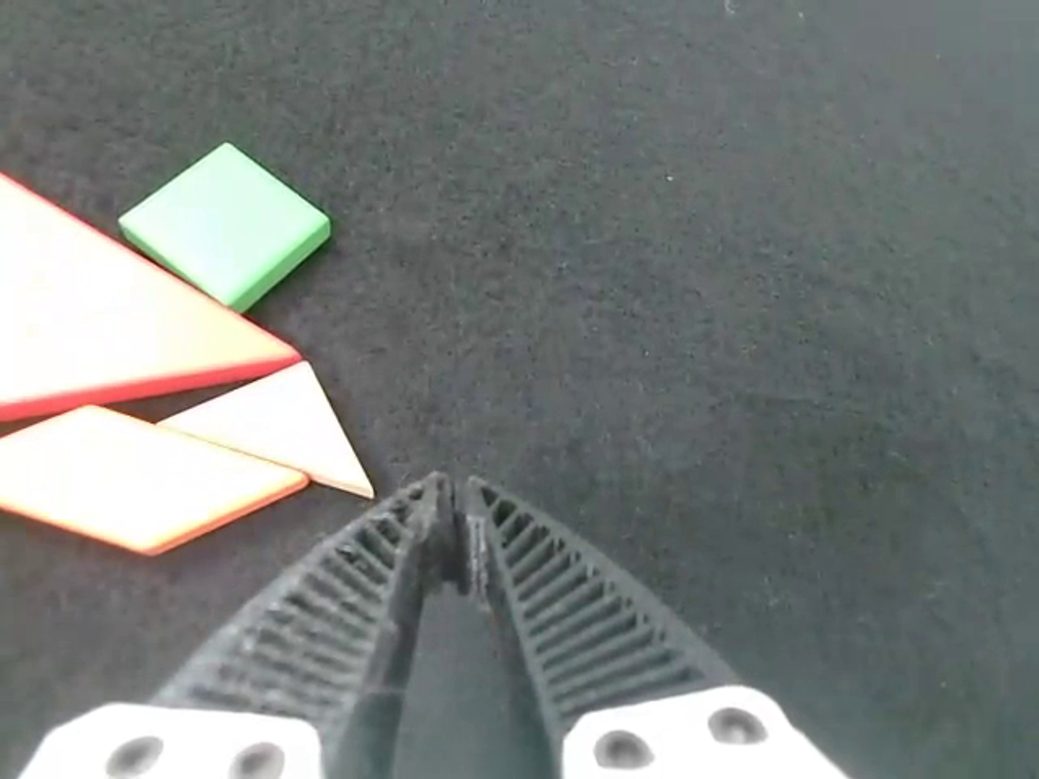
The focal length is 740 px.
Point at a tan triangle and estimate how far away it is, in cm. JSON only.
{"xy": [278, 426], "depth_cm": 16.0}
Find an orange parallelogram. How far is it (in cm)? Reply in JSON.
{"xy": [132, 474], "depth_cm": 15.1}
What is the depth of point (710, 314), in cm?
19.1
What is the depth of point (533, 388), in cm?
17.7
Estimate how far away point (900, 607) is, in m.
0.168
